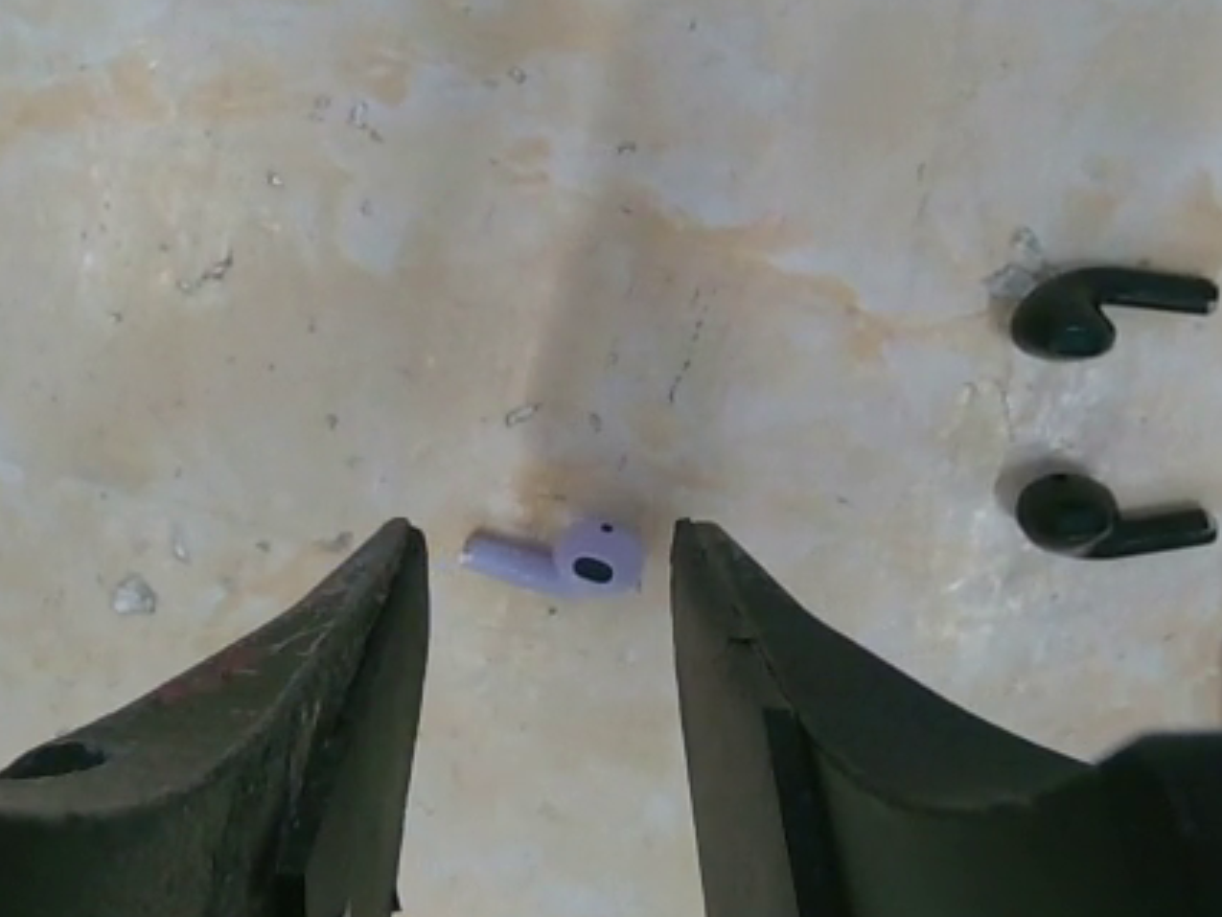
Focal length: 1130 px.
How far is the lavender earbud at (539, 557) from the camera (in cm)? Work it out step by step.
Actual span ~ 3.3 cm
Endpoints: (461, 557), (642, 557)
Span in the image = 642 - 461 = 181 px
Distance from the camera = focal length * actual span / span in the image = 1130 * 3.3 / 181 = 20.6 cm
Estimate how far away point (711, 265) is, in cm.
19.1
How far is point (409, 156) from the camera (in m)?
0.194
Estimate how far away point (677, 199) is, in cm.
19.0
